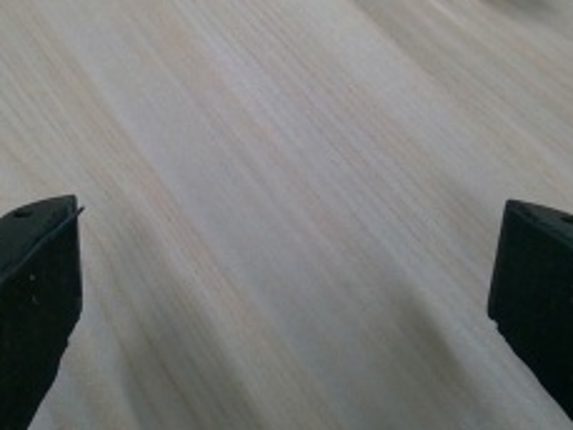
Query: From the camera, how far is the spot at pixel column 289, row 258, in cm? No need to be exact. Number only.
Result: 13
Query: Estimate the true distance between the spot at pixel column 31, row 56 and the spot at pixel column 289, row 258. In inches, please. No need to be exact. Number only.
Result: 4
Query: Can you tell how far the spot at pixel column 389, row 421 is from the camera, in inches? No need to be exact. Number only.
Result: 4
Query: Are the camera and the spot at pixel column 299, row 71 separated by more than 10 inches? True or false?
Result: False
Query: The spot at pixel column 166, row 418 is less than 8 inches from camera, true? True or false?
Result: True
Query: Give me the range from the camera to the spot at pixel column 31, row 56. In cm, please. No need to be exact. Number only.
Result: 14
